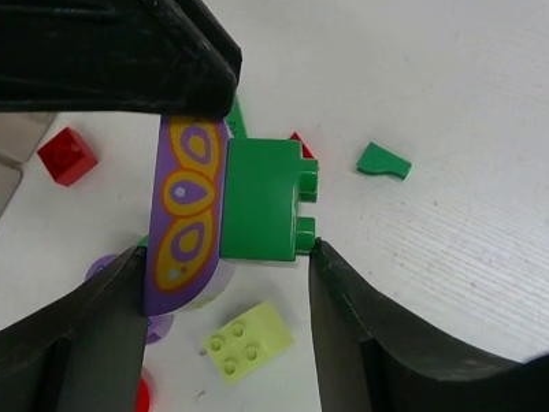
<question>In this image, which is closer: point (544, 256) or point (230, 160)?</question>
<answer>point (230, 160)</answer>
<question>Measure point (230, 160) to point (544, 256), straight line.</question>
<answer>approximately 28cm</answer>
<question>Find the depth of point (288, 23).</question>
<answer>approximately 41cm</answer>
